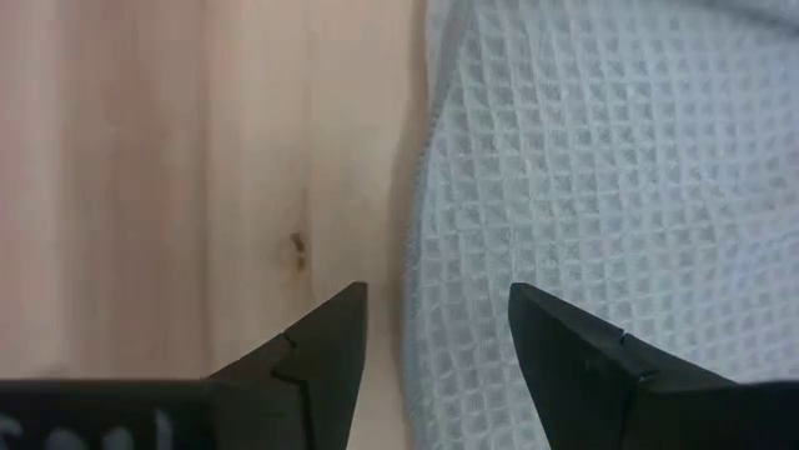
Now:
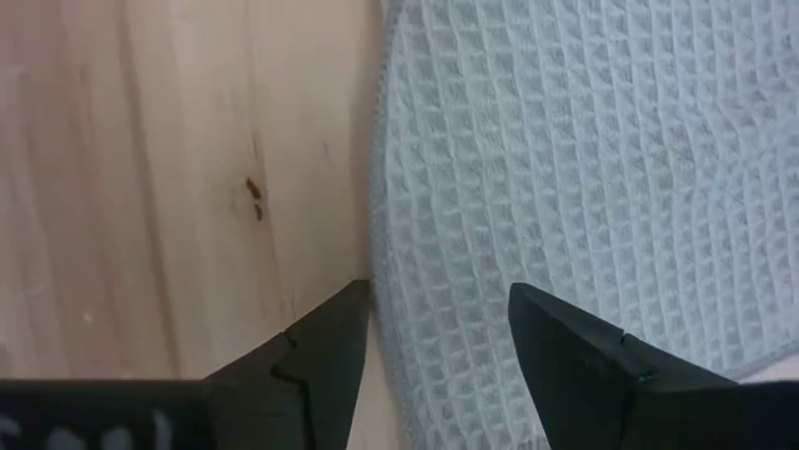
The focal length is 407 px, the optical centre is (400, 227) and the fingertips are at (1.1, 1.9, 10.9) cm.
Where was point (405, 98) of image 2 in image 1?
[443, 169]
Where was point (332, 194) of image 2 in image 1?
[367, 255]
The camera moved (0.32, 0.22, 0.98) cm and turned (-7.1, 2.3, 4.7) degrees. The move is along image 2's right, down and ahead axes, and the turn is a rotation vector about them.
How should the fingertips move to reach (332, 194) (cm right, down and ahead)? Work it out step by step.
In image 1: (367, 255)
Lens distortion: small
With the camera's turn undone = (367, 255) rotated by (7.1, -2.3, -4.7) degrees = (351, 208)
Parallax in x = 351 - 332 = 19 px
Pixels from centre = 351 - 400 = -49 px
Depth = (focal length × move right - pixels from centre × move ahead) / parallax = (407 × 0.32 - (-49) × 0.98) / 19 = (130.24 - (-48.02)) / 19 = 178.26 / 19 = 9.4 cm
Right of the camera = (x - centre x) × depth / focal length = (332 - 400) × 9.4 / 407 = -1.6 cm
Down from the camera = (y - centre y) × depth / focal length = (194 - 227) × 9.4 / 407 = -0.8 cm
From the fingertips = (right, down, depth) - fingertips = (-1.6, -0.8, 9.4) - (1.1, 1.9, 10.9) = (-2.7, -2.7, -1.5) cm
If I closed now, would that point be between the fingertips? no
